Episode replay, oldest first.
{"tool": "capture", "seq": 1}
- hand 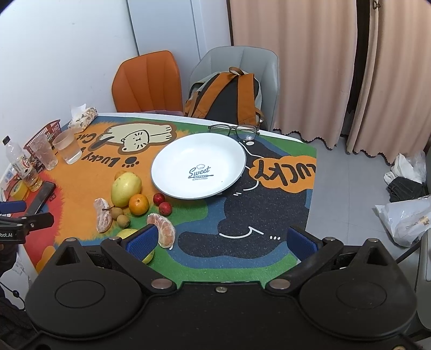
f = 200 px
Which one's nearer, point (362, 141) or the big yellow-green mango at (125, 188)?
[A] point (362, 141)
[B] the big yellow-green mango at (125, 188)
[B]
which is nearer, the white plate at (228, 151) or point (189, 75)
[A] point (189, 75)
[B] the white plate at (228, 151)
[B]
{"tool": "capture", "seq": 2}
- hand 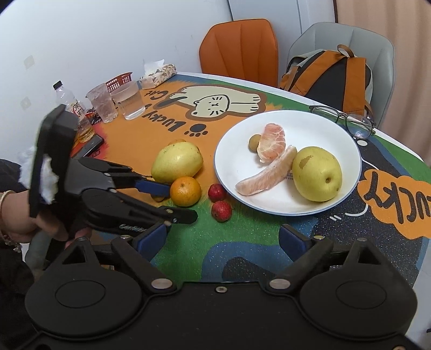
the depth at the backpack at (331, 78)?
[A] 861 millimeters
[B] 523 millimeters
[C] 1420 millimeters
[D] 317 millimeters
[B]
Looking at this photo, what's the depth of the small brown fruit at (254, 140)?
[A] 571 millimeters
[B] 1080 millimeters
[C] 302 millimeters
[C]
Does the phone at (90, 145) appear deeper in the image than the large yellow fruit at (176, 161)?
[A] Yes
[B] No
[A]
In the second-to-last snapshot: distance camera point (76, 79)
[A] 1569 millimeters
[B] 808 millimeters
[B]
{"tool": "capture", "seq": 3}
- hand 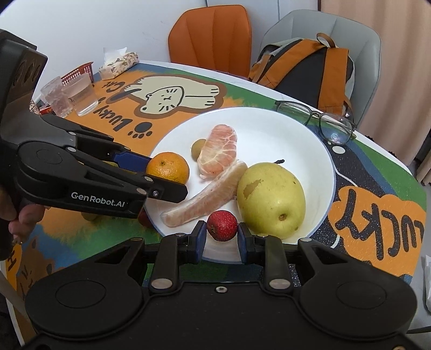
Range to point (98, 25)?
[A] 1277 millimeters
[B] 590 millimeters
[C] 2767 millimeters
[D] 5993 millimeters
[B]
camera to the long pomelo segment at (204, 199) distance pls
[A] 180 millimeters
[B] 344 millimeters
[A]
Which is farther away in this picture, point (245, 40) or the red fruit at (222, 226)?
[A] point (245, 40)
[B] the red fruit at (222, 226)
[A]
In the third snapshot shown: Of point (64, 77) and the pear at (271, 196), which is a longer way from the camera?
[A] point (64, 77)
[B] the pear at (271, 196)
[A]
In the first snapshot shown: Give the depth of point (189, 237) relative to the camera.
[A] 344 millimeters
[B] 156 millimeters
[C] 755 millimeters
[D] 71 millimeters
[A]
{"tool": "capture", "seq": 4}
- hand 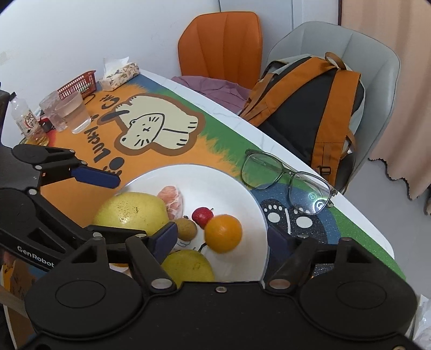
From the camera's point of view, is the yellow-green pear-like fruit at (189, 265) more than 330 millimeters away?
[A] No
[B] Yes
[A]
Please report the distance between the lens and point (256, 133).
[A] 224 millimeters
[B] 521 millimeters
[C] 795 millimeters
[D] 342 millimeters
[D]
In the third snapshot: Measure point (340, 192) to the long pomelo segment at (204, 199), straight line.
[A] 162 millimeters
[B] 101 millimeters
[A]
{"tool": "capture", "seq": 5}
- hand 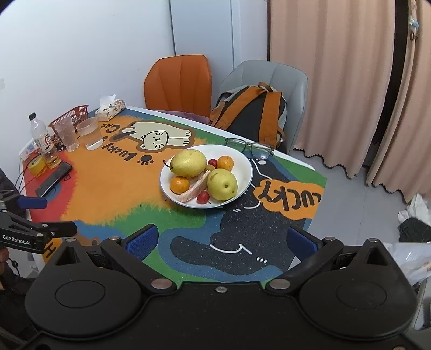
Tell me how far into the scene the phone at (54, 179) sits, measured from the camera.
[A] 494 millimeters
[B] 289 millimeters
[A]
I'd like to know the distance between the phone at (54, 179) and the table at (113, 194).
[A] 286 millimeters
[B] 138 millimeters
[A]
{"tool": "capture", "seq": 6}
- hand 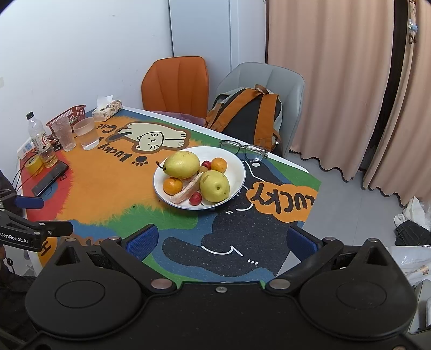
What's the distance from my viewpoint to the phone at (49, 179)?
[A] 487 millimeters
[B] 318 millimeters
[A]
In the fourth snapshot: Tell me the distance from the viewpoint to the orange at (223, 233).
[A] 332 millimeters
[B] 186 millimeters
[B]
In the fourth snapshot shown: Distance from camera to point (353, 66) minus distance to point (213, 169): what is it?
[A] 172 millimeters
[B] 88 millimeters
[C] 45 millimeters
[A]
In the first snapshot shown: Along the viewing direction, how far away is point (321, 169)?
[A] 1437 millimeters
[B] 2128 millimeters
[A]
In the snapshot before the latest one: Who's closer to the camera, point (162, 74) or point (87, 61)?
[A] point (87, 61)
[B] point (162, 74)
[A]
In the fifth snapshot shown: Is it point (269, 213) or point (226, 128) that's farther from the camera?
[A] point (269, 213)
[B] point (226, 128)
[B]
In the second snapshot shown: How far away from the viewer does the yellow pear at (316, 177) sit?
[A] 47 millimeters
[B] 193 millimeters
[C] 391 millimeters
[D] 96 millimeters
[B]
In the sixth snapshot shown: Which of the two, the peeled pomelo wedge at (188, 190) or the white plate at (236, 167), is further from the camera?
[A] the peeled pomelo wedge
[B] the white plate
[B]
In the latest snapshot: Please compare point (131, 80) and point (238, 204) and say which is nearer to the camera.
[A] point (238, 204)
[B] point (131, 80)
[A]
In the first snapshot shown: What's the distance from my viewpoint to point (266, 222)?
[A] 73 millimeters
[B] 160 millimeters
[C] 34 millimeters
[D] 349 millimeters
[D]
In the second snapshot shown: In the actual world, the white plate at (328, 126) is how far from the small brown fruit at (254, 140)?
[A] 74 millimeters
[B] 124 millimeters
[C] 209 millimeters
[B]
